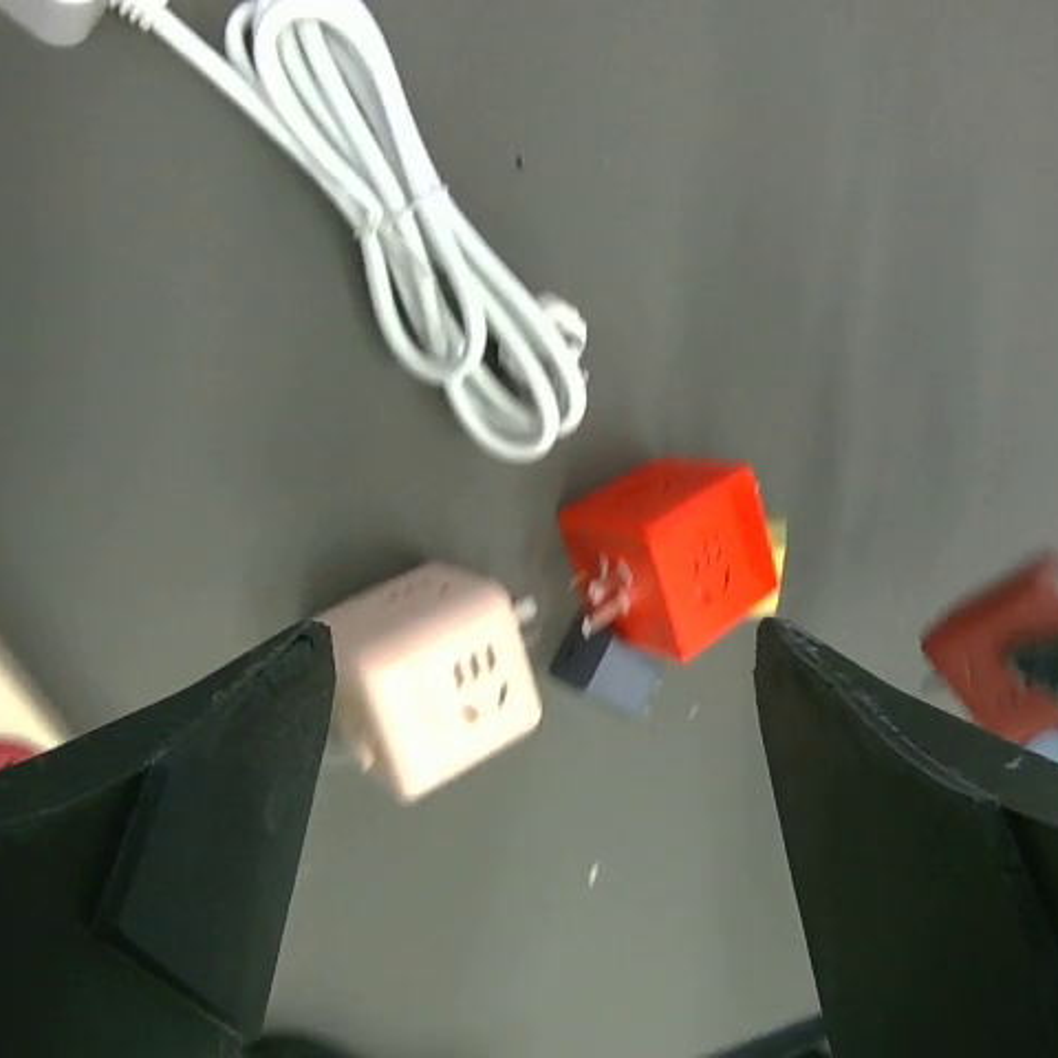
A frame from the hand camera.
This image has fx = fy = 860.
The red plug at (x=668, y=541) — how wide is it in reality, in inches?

3.2 in.

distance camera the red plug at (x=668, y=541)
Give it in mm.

322 mm.

